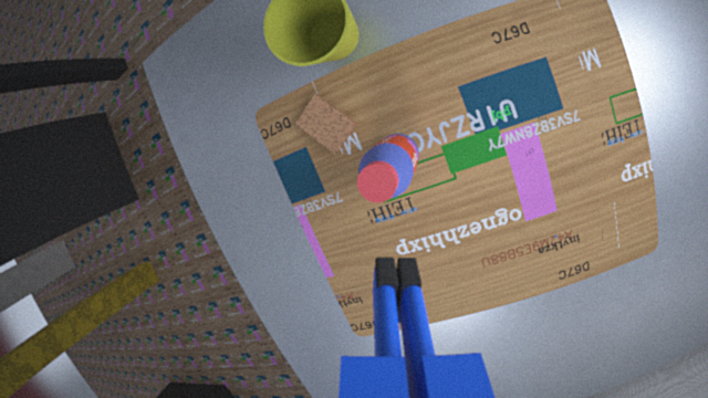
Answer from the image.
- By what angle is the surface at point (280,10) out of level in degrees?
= 81
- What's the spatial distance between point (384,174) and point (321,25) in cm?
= 21
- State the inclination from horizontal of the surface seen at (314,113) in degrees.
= 0
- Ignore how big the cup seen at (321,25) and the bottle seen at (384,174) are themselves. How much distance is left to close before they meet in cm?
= 9
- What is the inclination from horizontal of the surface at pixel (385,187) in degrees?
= 0
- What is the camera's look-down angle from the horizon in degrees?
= 67
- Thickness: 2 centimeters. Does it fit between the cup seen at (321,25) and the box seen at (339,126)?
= Yes.
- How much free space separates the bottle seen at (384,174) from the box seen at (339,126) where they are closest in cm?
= 3
